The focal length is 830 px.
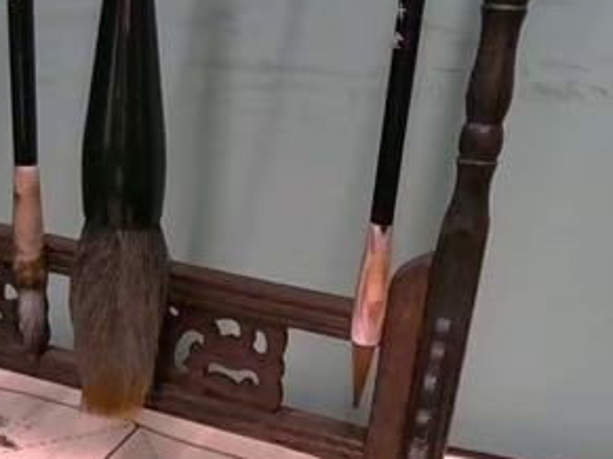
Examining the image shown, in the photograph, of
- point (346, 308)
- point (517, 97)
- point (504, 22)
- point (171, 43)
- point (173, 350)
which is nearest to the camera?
point (504, 22)

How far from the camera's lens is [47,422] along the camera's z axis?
0.357 meters

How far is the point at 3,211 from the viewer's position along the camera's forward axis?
0.428m

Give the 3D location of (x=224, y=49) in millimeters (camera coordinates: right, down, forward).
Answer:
(-36, -77, 368)

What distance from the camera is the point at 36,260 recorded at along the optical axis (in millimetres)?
279

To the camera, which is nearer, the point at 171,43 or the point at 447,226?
the point at 447,226

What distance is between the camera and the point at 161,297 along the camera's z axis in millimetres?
261

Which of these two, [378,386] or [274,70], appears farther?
[274,70]

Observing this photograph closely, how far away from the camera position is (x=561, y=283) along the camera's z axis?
34.8cm

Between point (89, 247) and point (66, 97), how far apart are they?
0.571 ft

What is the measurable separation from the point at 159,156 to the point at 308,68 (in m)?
0.128

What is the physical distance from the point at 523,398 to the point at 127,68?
0.747 ft

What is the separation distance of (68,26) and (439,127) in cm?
17.9

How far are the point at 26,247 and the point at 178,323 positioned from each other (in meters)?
0.057

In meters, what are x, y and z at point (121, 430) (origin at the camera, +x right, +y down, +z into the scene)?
(-0.082, 0.089, 0.357)

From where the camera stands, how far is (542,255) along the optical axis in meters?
0.347

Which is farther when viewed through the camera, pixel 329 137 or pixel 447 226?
pixel 329 137

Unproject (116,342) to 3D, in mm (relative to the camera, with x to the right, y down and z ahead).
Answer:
(-59, 35, 256)

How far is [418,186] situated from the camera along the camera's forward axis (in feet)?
1.168

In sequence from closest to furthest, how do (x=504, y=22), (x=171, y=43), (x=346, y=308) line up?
(x=504, y=22)
(x=346, y=308)
(x=171, y=43)

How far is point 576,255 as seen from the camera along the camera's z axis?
343 millimetres

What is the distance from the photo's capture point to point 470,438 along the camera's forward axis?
37.4cm

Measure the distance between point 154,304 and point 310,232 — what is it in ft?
0.434
